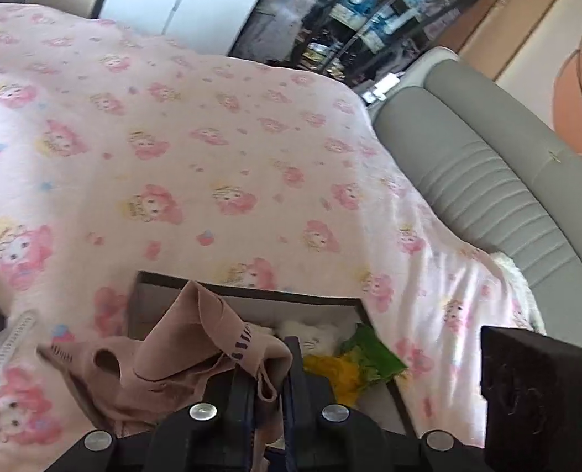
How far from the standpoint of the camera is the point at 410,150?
3.924 ft

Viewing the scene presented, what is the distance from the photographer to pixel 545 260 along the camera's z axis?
0.722 meters

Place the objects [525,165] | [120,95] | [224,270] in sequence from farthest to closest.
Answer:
1. [525,165]
2. [120,95]
3. [224,270]

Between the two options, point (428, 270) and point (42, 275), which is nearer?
point (42, 275)

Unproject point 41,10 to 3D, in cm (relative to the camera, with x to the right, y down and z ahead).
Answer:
(-76.9, -75.2, 68.2)

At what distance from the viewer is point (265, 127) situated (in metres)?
0.887

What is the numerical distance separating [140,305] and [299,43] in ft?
6.316

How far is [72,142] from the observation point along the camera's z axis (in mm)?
451

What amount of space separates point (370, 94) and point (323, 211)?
3.048ft

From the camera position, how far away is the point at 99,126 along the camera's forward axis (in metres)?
0.526

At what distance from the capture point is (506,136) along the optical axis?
953mm

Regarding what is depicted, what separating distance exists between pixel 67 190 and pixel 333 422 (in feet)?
1.532

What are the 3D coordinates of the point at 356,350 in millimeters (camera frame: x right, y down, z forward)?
(89, 151, 429)

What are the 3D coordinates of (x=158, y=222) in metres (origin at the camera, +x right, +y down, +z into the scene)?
(-0.193, -0.022, 0.470)

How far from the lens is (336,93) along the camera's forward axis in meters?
1.158

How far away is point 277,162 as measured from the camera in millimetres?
774

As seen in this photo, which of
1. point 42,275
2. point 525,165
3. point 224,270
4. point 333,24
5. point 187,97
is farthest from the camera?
point 333,24

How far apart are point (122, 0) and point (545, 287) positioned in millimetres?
2160

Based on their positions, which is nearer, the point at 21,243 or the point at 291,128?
the point at 21,243

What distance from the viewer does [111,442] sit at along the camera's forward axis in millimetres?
56

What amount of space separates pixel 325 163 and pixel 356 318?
0.491m

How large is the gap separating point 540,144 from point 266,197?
2.923 feet
